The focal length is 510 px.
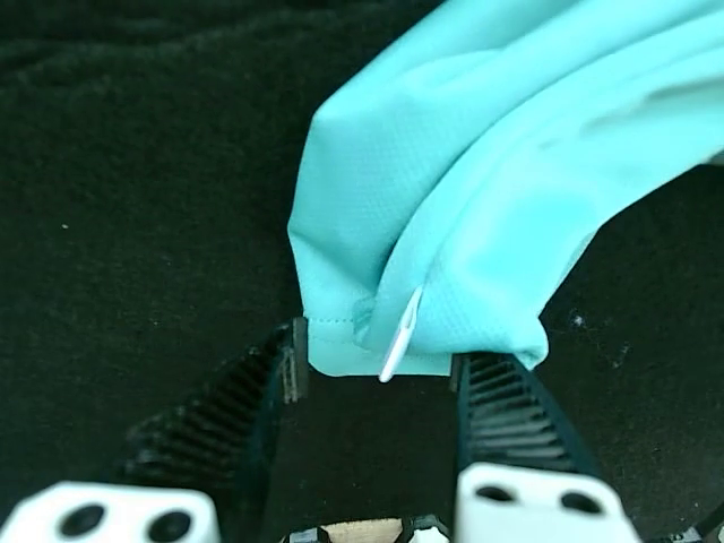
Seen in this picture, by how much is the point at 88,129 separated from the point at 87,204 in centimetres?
2.2

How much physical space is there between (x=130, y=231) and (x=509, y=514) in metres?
0.126

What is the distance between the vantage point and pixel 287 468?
20.9 centimetres

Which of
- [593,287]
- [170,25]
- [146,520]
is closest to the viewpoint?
[146,520]

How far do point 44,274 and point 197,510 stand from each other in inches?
4.60

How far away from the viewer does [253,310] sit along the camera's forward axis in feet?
0.544

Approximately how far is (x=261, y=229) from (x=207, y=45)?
0.168ft

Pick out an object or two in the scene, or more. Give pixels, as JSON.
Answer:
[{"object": "teal shirt", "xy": [475, 170]}]

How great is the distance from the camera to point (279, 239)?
0.156 meters

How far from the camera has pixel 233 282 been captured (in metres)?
0.161

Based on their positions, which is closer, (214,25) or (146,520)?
(146,520)

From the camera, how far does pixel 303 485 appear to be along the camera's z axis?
21.3 cm

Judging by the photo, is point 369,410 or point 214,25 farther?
point 369,410

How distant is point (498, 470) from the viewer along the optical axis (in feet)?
0.267

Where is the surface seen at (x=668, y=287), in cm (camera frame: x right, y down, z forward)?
(11.0, 0.9, 17.8)

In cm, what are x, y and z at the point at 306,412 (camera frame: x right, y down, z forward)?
(-1.6, 5.6, 19.5)

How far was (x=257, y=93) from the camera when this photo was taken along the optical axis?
136 millimetres

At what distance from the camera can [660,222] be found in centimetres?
16.6
